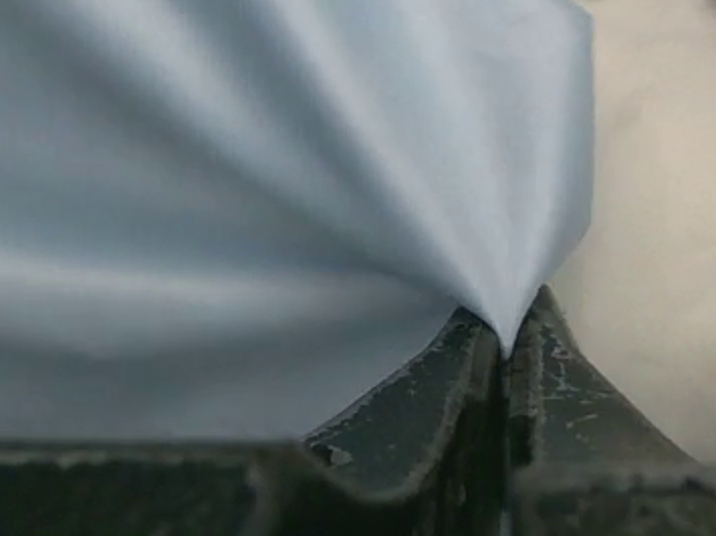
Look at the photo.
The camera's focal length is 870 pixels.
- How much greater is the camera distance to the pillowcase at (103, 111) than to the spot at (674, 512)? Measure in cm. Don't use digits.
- fourteen centimetres
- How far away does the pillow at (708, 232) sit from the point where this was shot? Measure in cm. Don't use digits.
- eighteen centimetres
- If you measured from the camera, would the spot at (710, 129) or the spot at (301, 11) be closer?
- the spot at (301, 11)
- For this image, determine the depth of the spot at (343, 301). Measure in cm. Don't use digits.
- fifteen centimetres
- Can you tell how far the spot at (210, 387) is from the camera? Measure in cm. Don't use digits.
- seventeen centimetres
